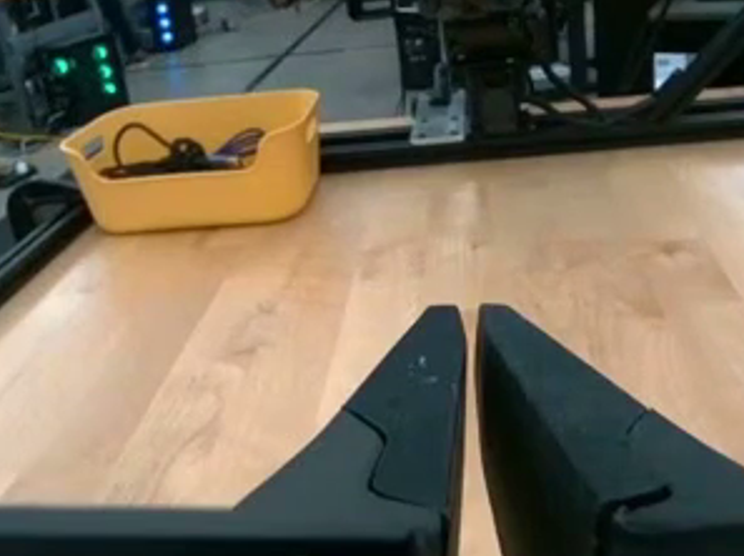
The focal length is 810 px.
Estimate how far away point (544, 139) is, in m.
0.741
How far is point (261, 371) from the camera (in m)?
0.452
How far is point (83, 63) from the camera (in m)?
4.840
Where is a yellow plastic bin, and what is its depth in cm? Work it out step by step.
Pixel: (254, 194)
Edges: (73, 174), (315, 152)
Size in pixels = √((315 − 73)² + (174 − 152)²) = 243 px
True size ≈ 19.5 cm
Depth = focal length × true size / size in pixels = 810 × 19.5 / 243 = 65.0 cm
